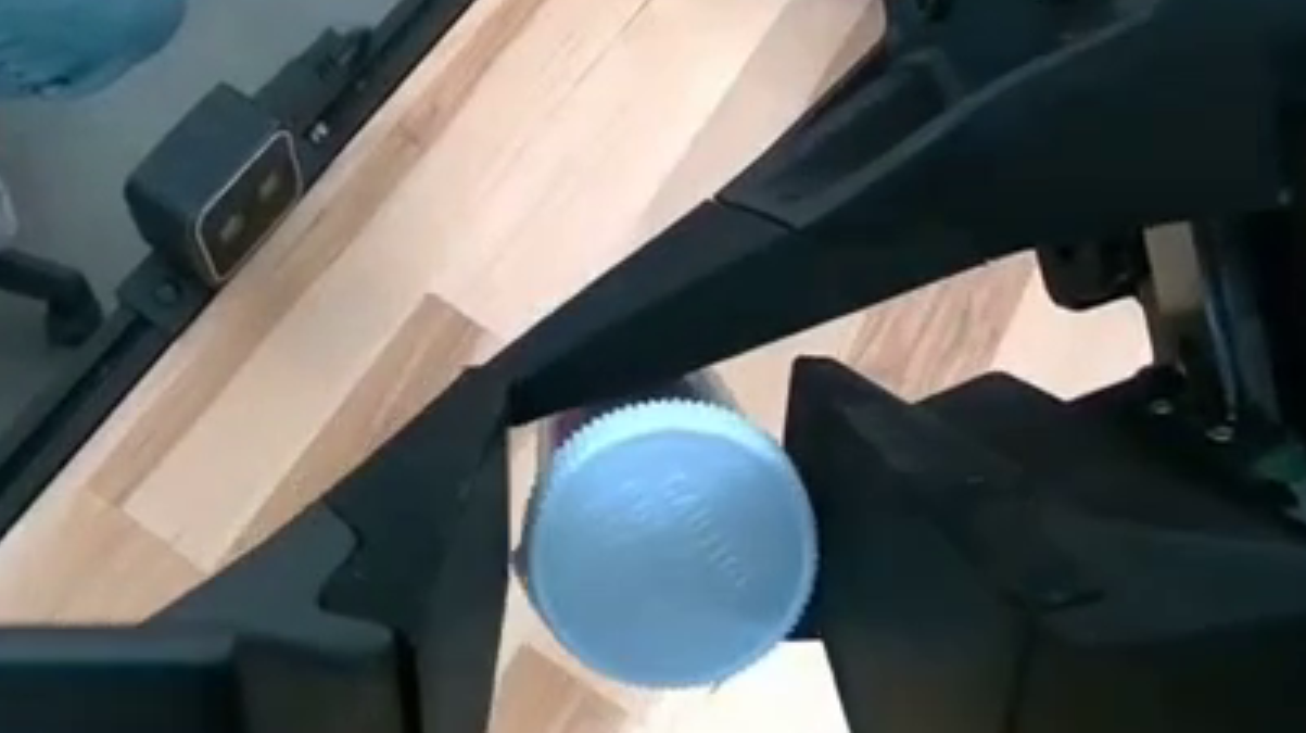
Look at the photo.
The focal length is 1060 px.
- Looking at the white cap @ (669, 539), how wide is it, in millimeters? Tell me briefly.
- The width of the white cap @ (669, 539) is 27 mm.
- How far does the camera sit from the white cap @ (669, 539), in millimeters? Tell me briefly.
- The estimated depth of the white cap @ (669, 539) from the camera is 98 mm.
